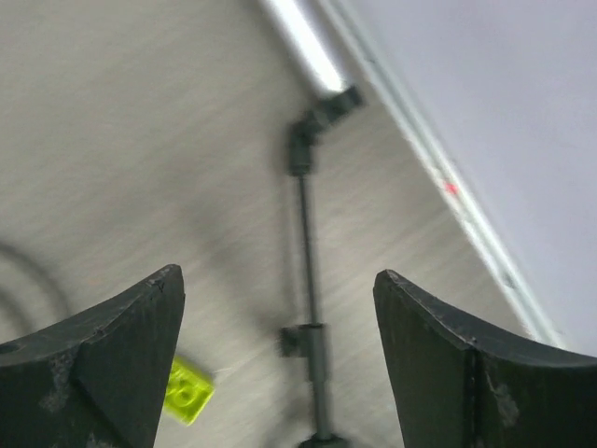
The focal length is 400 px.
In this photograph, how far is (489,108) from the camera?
0.301 m

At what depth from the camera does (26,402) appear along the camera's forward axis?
58 mm

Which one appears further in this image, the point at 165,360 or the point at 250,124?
the point at 250,124

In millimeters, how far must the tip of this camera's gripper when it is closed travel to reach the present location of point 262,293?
193

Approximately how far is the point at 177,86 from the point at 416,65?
20.0 centimetres

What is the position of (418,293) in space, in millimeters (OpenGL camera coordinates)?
(34, -20, -115)

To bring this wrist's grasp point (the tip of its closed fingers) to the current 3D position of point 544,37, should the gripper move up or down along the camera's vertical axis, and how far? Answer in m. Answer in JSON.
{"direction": "up", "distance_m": 0.125}

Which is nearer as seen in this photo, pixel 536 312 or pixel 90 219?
pixel 90 219

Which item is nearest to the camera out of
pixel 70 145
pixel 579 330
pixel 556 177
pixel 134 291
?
pixel 134 291

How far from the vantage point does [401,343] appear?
11.6cm

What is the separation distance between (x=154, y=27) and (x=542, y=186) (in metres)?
0.327

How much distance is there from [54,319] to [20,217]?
0.282ft

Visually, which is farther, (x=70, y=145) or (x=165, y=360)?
(x=70, y=145)

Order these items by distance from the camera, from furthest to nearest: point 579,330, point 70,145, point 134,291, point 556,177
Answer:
point 579,330 → point 70,145 → point 556,177 → point 134,291

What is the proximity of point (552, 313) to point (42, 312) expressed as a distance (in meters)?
0.437

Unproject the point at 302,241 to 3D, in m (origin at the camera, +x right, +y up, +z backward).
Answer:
(0.003, -0.014, -0.333)

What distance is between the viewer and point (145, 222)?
0.325m

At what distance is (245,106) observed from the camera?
33.7 centimetres

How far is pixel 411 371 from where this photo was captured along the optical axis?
0.351ft

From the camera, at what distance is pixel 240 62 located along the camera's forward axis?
337 millimetres

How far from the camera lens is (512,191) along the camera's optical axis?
1.085ft

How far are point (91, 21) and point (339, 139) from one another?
8.82 inches

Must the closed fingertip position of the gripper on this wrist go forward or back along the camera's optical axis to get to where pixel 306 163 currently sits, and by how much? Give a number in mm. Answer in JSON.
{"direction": "forward", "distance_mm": 169}

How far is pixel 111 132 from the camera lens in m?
0.323

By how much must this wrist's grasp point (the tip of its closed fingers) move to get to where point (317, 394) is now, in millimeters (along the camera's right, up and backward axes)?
(22, -107, -149)

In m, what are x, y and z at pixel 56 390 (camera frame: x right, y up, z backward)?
(-0.041, -0.028, -0.065)

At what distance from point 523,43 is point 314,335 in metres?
0.230
